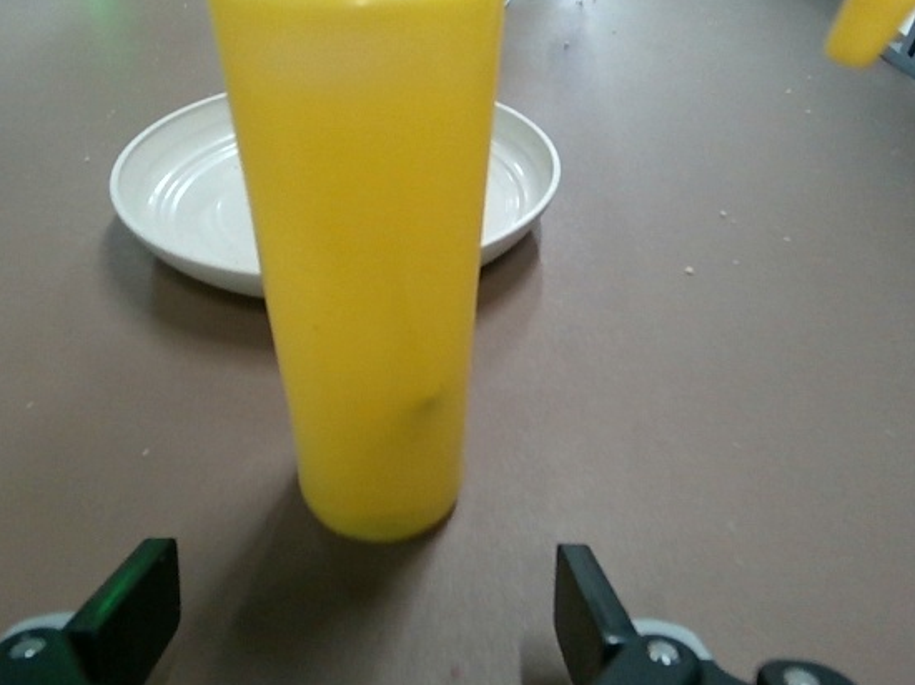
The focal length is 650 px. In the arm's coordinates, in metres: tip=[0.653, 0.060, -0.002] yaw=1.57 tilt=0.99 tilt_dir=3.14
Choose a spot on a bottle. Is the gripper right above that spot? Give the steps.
Bottle: at (356, 29)
Where the gripper would land: (372, 555)
Gap right in the picture: about 0.003 m
Gap up in the picture: about 0.002 m
Picture right, in the arm's axes = (cos(yaw), sin(yaw)) = (cos(1.57), sin(1.57)) = (0.001, 1.000)
Picture up, in the arm's axes = (-sin(yaw), cos(yaw)) = (-1.000, 0.001)
Move = gap right * picture right + gap up * picture up = 0.003 * (0.001, 1.000) + 0.002 * (-1.000, 0.001) = (-0.002, 0.003) m
Goal = tip + move = (0.653, 0.060) + (-0.002, 0.003) = (0.651, 0.063) m
Length of the move = sqrt((-0.002)^2 + 0.003^2) = 0.004 m
Lined up (within 0.02 m)? 0.004 < 0.02, so yes
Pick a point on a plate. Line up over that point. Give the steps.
Plate: at (180, 198)
Where the gripper would land: (372, 555)
Gap right in the picture: about -0.093 m
Gap up in the picture: about 0.173 m
Picture right, in the arm's axes = (cos(yaw), sin(yaw)) = (cos(1.57), sin(1.57)) = (0.001, 1.000)
Picture up, in the arm's axes = (-sin(yaw), cos(yaw)) = (-1.000, 0.001)
Move = gap right * picture right + gap up * picture up = -0.093 * (0.001, 1.000) + 0.173 * (-1.000, 0.001) = (-0.173, -0.093) m
Goal = tip + move = (0.653, 0.060) + (-0.173, -0.093) = (0.480, -0.033) m
Length of the move = sqrt((-0.173)^2 + (-0.093)^2) = 0.196 m
Already lined up (within 0.02 m)? 0.196 >= 0.02, so no
